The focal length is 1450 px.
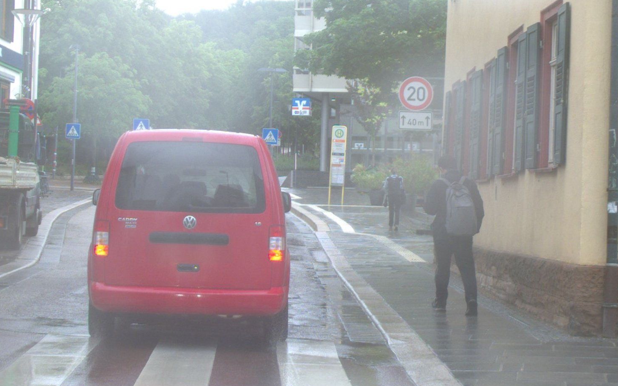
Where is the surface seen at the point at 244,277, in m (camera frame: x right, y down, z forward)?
(-0.52, 0.68, 11.64)

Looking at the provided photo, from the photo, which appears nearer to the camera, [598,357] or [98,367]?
[98,367]

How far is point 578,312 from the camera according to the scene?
13210mm

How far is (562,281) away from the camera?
46.0 feet

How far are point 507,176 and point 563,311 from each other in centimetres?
399

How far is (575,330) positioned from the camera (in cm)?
1330

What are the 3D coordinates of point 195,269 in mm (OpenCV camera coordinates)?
(-915, 614, 11637)

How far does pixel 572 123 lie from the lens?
13.7 metres

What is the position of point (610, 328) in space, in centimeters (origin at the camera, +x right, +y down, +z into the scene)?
(266, 119, 1288)

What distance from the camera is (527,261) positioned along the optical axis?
52.4ft

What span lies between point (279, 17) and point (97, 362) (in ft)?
47.8

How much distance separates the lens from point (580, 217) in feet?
44.4

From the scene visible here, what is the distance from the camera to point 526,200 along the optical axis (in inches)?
653

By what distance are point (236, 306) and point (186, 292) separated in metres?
0.42

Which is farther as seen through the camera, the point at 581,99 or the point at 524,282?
the point at 524,282

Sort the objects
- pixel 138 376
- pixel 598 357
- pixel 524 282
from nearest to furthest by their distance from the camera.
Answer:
pixel 138 376, pixel 598 357, pixel 524 282

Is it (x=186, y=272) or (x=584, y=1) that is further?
(x=584, y=1)

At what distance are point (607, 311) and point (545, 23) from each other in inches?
159

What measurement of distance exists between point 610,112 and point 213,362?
14.1ft

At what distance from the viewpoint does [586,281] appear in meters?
12.9

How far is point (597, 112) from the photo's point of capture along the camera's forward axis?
13.0 m

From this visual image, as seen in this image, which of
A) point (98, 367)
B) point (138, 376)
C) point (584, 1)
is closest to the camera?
point (138, 376)

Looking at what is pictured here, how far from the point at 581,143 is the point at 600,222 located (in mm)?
955
